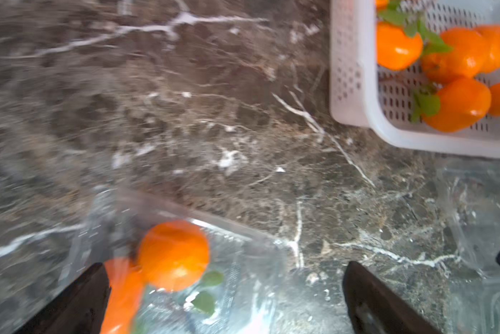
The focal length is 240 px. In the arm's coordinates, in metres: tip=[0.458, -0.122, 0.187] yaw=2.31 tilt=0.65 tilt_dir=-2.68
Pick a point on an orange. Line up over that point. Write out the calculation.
Orange: at (175, 248)
Spot straight below the gripper: (191, 212)
Error right in the image ≈ -0.017 m
Error up in the image ≈ -0.020 m
Image right, in the arm's axes = (cos(yaw), sin(yaw)) = (cos(2.31), sin(2.31)) = (-0.674, 0.739)
Image up, in the arm's axes = (-sin(yaw), cos(yaw)) = (-0.739, -0.674)
Move = error right * image right + error up * image up = -0.017 * (-0.674, 0.739) + (-0.020) * (-0.739, -0.674) = (0.026, 0.001) m
Goal = tip + move = (0.458, -0.122) + (0.026, 0.001) = (0.484, -0.121) m
Length of the move = sqrt(0.026^2 + 0.001^2) = 0.026 m
Lined up already (within 0.02 m)? 0.026 >= 0.02, so no
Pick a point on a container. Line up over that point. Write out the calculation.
Container: at (180, 333)
Spot straight below the gripper: (191, 212)
Error right in the image ≈ -0.009 m
Error up in the image ≈ -0.112 m
Image right, in the arm's axes = (cos(yaw), sin(yaw)) = (cos(2.31), sin(2.31)) = (-0.674, 0.739)
Image up, in the arm's axes = (-sin(yaw), cos(yaw)) = (-0.739, -0.674)
Move = error right * image right + error up * image up = -0.009 * (-0.674, 0.739) + (-0.112) * (-0.739, -0.674) = (0.089, 0.069) m
Goal = tip + move = (0.458, -0.122) + (0.089, 0.069) = (0.547, -0.053) m
Length of the move = sqrt(0.089^2 + 0.069^2) = 0.113 m
Lined up already (within 0.02 m)? 0.113 >= 0.02, so no
